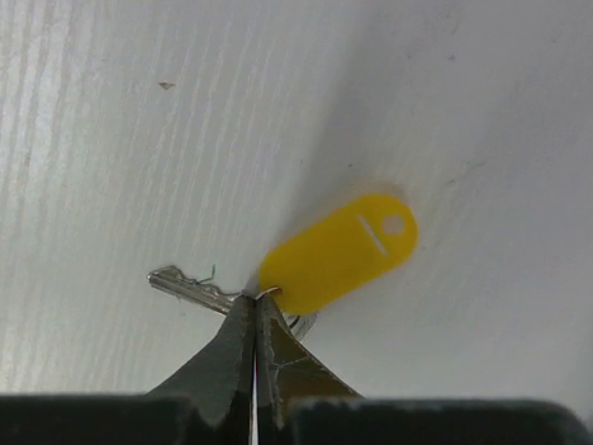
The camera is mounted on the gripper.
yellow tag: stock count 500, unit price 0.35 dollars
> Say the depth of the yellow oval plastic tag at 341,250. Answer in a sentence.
I'd say 5.7 inches.
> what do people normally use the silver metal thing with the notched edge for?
it's a key, so it's normally used to open and close a lock.
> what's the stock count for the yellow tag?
the stock count for the yellow tag is 500.
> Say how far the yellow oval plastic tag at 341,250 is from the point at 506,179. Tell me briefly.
Close to 1.9 inches.
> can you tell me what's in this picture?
a dark gripper is closing in on a silver key with a yellow plastic tag, lying on a pale, slightly marked surface.
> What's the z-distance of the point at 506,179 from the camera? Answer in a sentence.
The point at 506,179 sits about 5.6 inches away.
